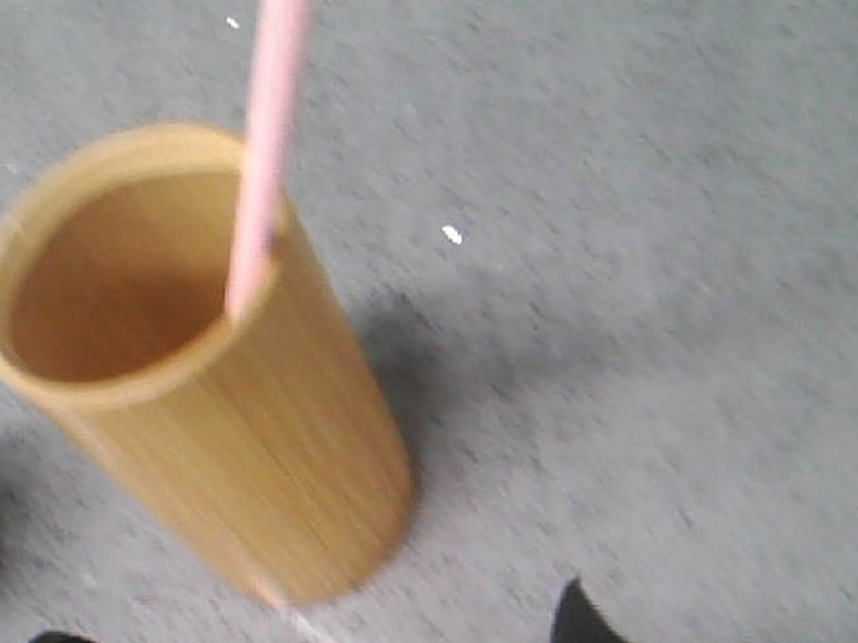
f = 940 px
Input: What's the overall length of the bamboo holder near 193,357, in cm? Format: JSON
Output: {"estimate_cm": 15.0}
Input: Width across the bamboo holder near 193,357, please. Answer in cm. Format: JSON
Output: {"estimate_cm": 7.1}
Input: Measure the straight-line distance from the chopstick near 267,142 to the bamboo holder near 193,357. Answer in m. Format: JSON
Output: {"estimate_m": 0.047}
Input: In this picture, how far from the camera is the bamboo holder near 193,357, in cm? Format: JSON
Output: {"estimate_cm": 20.1}
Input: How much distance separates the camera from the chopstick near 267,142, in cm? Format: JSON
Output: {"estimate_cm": 18.3}
